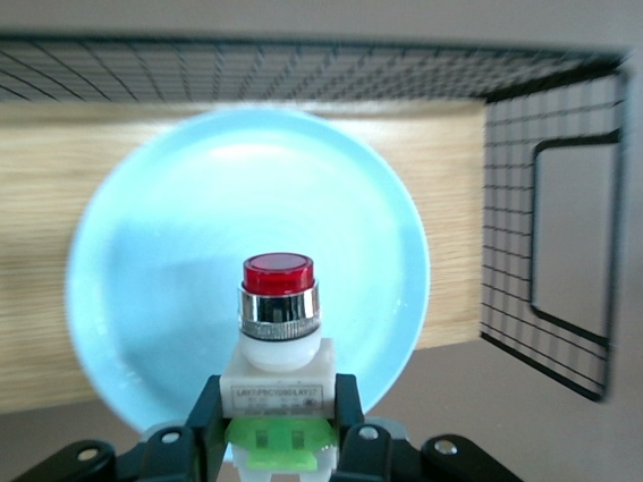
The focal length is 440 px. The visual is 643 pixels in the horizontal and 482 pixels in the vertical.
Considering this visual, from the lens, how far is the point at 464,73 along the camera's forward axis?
0.307m

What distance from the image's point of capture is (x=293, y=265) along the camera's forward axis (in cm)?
14.6

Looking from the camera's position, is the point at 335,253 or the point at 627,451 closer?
the point at 335,253

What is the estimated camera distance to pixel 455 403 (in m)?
0.524

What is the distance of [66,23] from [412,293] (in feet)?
1.097

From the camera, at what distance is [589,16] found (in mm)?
479

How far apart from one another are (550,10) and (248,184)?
418 millimetres

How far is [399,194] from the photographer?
25.2 cm

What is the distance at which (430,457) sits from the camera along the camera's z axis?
0.352ft

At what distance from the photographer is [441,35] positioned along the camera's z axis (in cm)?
42.8

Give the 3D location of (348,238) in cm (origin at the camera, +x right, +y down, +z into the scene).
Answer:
(1.6, -0.1, 26.0)

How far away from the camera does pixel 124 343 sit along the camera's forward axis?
22.7 centimetres

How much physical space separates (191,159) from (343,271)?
0.353 feet

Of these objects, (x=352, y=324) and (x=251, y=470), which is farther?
(x=352, y=324)

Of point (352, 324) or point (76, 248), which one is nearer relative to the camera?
point (76, 248)

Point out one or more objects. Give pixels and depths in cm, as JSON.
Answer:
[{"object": "red button", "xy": [279, 331], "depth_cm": 14.0}]

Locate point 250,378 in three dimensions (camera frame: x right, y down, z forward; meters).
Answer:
(-0.023, 0.044, 0.142)

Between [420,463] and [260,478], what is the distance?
0.067m
